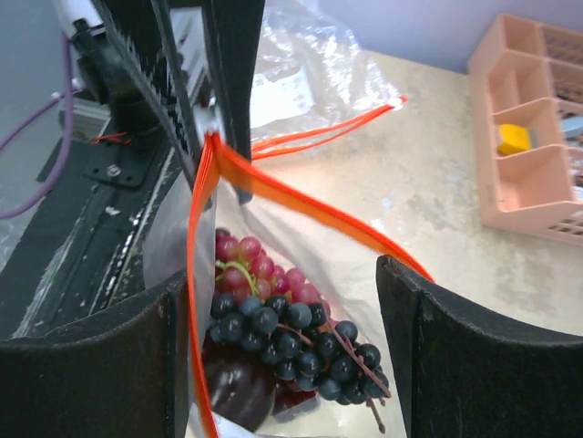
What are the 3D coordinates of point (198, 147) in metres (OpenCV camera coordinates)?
(-0.032, -0.025, 0.115)

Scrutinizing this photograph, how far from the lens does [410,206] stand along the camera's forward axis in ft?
1.559

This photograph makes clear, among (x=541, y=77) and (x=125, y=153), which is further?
(x=541, y=77)

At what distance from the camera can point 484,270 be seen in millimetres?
450

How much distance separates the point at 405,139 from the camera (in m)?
0.524

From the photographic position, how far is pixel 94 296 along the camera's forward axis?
1.222 ft

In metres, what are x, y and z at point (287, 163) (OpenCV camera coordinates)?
(-0.014, -0.080, 0.477)

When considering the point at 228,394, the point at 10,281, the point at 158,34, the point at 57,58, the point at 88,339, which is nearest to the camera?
the point at 88,339

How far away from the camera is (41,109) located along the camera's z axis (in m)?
0.449

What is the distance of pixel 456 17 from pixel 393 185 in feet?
1.037

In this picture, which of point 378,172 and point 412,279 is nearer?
point 412,279

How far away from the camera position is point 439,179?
1.647ft

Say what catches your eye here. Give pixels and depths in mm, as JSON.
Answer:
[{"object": "dark purple fruit", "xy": [239, 388], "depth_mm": 243}]

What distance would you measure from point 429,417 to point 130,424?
7.2 cm

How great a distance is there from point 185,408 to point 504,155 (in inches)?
20.60

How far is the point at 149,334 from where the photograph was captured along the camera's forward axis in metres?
0.085

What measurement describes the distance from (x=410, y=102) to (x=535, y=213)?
0.806 feet

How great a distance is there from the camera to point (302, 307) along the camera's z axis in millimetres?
255
